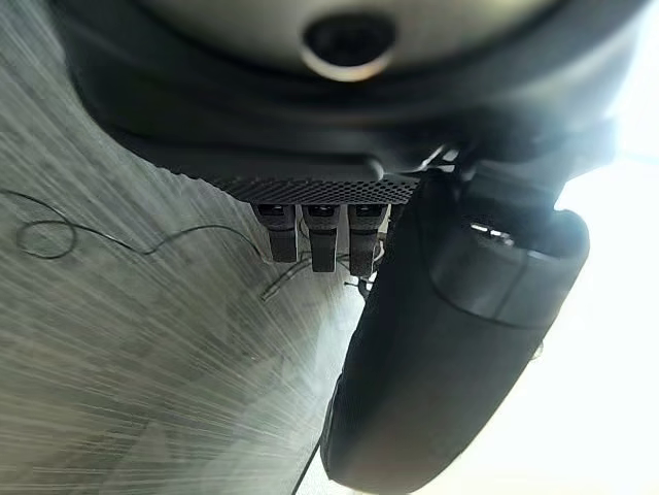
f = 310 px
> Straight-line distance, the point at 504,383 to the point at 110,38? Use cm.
8.8
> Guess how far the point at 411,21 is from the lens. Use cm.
3.9
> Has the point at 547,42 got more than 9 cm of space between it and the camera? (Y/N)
N
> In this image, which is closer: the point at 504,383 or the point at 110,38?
point at 110,38
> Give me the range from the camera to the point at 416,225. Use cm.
6.0
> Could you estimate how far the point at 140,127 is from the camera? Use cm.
5.4
